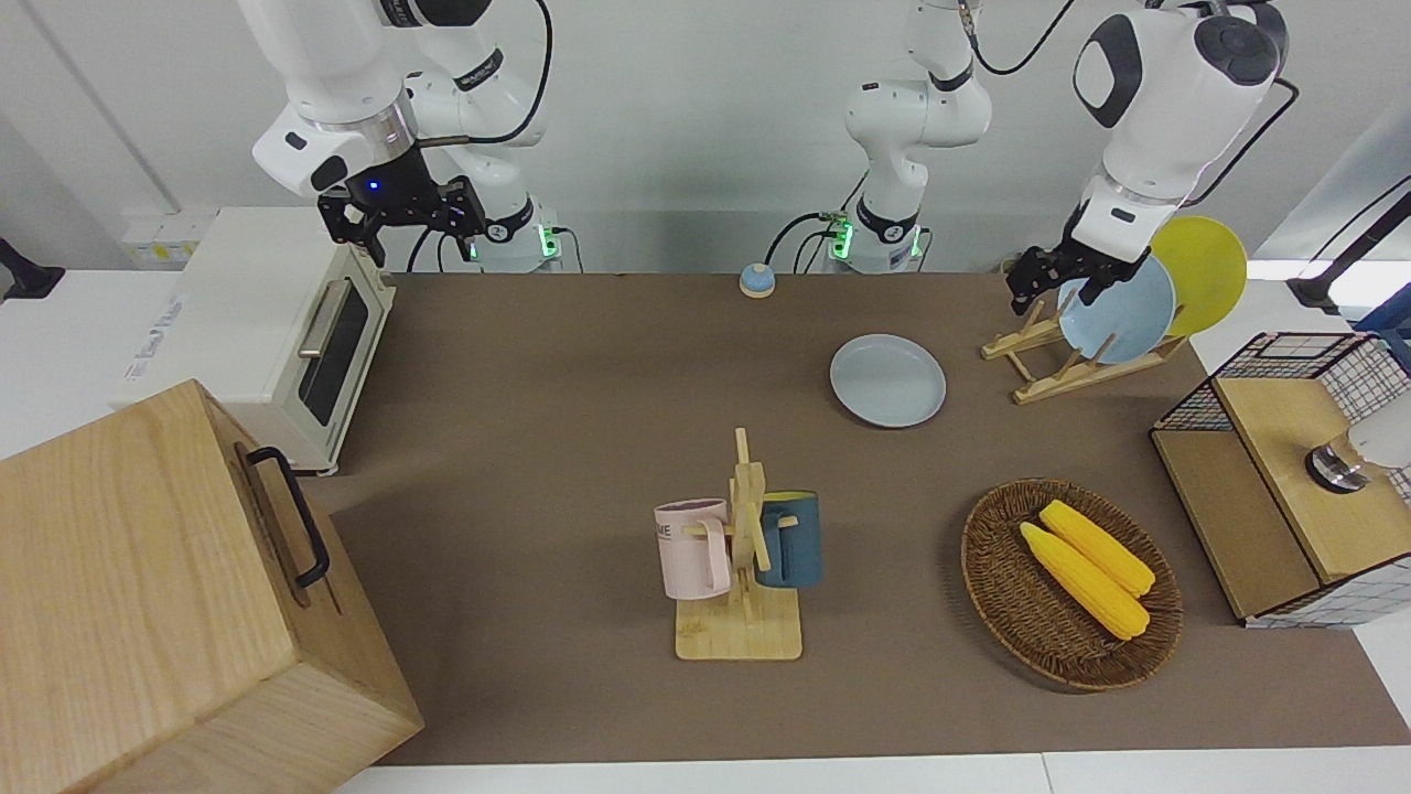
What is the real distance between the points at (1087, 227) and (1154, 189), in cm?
6.4
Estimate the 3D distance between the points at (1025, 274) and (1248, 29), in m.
0.28
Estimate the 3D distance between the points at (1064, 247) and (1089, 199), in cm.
8.8
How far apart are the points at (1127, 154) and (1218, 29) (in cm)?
11.3
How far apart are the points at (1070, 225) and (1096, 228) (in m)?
0.09
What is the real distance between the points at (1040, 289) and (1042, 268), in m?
0.05
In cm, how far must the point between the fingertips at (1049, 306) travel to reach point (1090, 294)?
4.8
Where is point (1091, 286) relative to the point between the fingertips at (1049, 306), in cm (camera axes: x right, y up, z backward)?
4.3, 2.2, 1.8
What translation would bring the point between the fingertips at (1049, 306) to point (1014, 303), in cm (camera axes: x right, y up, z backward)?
-5.4, 0.0, 2.1
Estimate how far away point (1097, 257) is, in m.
0.73
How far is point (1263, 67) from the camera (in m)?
0.55
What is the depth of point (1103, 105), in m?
0.65
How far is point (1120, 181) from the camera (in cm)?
65.5
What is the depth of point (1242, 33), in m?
0.56
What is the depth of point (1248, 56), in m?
0.55
